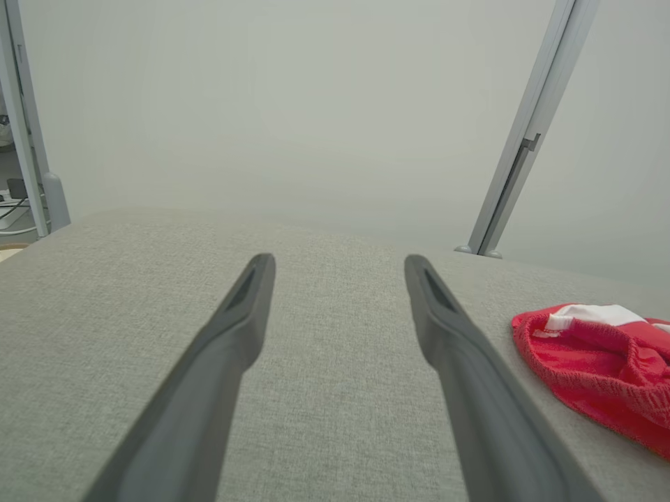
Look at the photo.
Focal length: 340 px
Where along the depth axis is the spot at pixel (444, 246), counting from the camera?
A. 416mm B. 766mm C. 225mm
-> B.
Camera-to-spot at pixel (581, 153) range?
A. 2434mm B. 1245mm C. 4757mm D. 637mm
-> D.
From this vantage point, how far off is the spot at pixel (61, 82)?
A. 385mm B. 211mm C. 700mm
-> C.
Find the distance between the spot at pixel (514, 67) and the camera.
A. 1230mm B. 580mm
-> B.
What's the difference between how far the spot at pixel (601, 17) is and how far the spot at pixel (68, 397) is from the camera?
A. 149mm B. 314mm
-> B.
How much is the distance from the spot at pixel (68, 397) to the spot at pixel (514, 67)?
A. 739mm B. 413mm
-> A.
